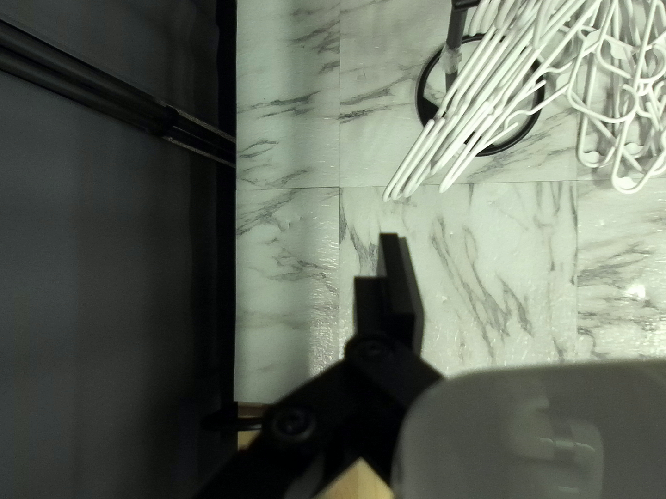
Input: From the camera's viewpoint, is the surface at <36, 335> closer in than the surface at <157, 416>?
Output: yes
